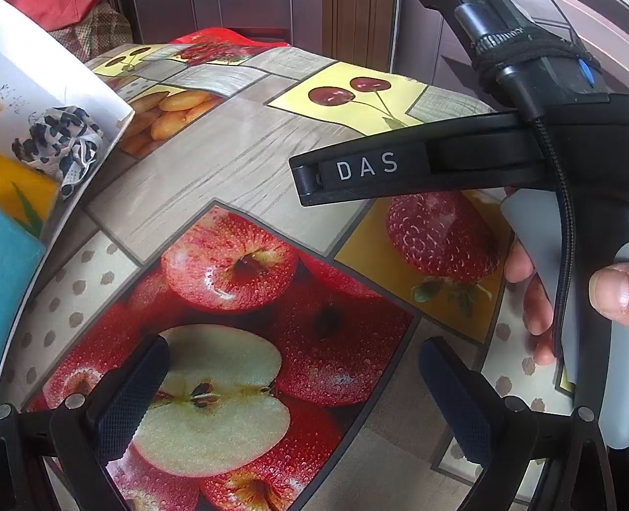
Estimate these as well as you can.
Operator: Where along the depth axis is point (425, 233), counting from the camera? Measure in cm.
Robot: Somewhere near 15.1 centimetres.
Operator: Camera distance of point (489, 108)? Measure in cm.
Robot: Roughly 23.0 centimetres.
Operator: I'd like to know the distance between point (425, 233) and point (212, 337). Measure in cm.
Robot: Roughly 11.5 centimetres.
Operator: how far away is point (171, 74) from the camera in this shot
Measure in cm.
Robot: Around 28.0 centimetres.
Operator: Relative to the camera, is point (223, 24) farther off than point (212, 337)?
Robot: yes
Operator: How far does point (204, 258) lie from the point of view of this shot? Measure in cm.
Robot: 13.5 centimetres from the camera.
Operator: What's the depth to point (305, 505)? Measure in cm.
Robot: The camera is 7.8 centimetres from point (305, 505).
